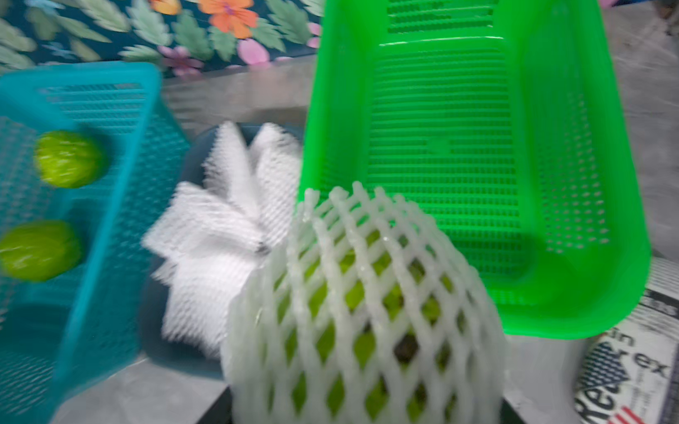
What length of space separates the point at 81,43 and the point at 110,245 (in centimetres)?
36.2

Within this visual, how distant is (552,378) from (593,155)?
7.71 inches

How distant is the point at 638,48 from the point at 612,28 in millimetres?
39

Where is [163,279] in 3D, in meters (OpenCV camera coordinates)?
(-0.185, 0.067, 0.305)

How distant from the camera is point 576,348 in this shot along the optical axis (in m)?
0.259

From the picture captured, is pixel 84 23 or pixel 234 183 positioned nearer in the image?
pixel 234 183

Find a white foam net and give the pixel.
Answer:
[362, 338]

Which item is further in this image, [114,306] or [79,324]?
[114,306]

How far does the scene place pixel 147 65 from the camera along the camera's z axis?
13.21 inches

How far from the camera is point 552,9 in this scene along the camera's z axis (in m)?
0.278

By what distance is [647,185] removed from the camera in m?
0.280

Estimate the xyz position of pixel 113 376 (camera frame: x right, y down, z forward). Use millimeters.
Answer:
(-274, 187, 351)

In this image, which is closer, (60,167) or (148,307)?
(148,307)

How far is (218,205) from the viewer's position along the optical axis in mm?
299

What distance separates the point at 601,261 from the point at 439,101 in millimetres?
238

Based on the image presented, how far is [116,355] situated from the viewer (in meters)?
0.315

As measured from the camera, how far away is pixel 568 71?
0.830 ft

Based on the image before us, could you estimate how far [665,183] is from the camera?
0.276 metres
